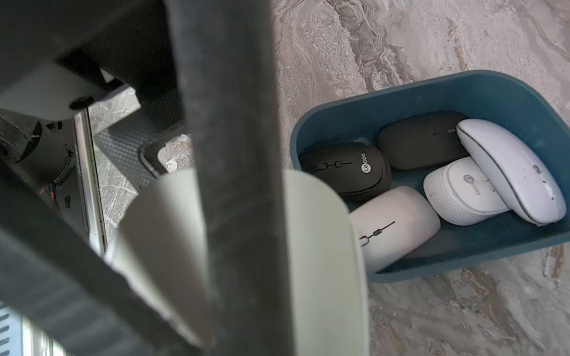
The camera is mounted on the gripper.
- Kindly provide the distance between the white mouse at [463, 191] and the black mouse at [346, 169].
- The estimated distance from the black mouse at [346, 169] to the white mouse at [463, 191] is 0.109 m.
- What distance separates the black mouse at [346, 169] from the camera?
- The distance from the camera to the black mouse at [346, 169] is 0.323 m.
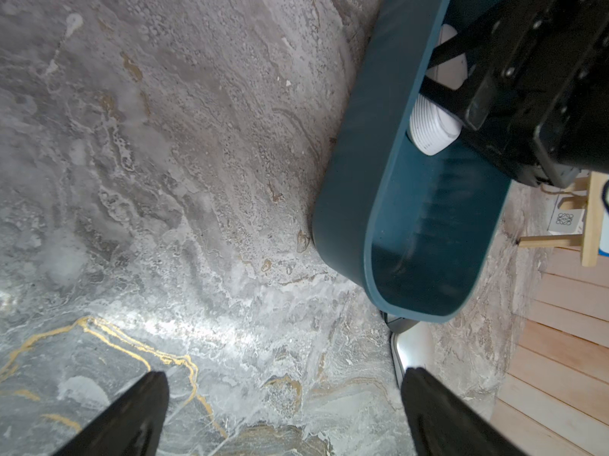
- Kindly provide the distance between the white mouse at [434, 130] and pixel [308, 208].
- The estimated distance from pixel [308, 208] to the white mouse at [434, 130] is 0.110 m.
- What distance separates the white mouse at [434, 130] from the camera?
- The distance from the camera to the white mouse at [434, 130] is 0.201 m.
